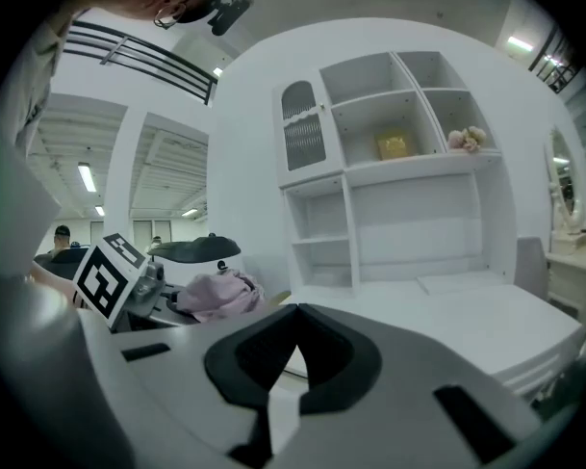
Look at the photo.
From the lens, the spot at pixel [205, 119] is about 136 cm away.
Compared with the spot at pixel [420, 311], the spot at pixel [224, 132] is farther from the lens by 95 cm.
The distance from the camera to the spot at pixel [356, 252] is 55 cm.
Weighing the spot at pixel [279, 159] against the spot at pixel [215, 162] for camera distance, the nearer is the spot at pixel [279, 159].
Relative to the camera, the spot at pixel [214, 120] sits at a depth of 142 cm.
